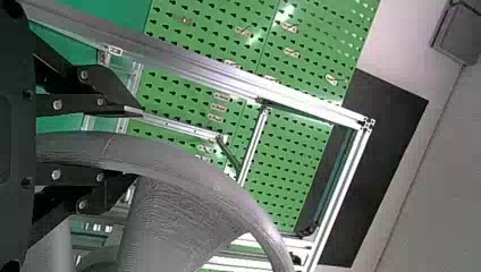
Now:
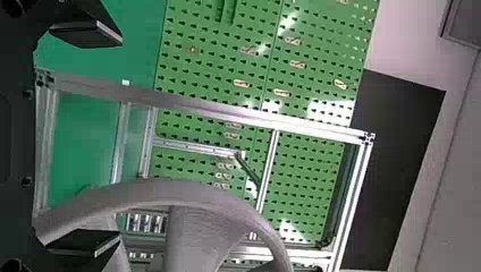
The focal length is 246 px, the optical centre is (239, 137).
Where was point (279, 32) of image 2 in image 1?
[277, 16]
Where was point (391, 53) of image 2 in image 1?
[384, 56]
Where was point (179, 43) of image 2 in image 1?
[170, 11]
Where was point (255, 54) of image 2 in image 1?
[250, 36]
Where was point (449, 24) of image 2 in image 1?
[441, 35]
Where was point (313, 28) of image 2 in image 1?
[312, 18]
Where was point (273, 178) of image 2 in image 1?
[253, 166]
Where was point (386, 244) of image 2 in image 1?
[353, 242]
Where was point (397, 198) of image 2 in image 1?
[369, 199]
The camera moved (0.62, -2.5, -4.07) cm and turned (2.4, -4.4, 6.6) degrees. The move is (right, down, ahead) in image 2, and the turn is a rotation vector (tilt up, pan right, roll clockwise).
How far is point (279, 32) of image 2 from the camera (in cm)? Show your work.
Same point in image 1: (277, 16)
Lens distortion: small
Corrected for the turn = (277, 16) rotated by (-2.4, 4.4, -6.6) degrees = (282, 23)
Shift in y = 23 - 32 = -9 px, too small to triangulate
Depth by eye ≈ 114.6 cm
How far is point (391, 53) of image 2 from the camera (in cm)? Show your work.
Same point in image 1: (384, 56)
Lens distortion: small
Corrected for the turn = (384, 56) rotated by (-2.4, 4.4, -6.6) degrees = (398, 46)
Shift in x = 398 - 391 = 7 px, too small to triangulate
Depth by eye ≈ 137.0 cm
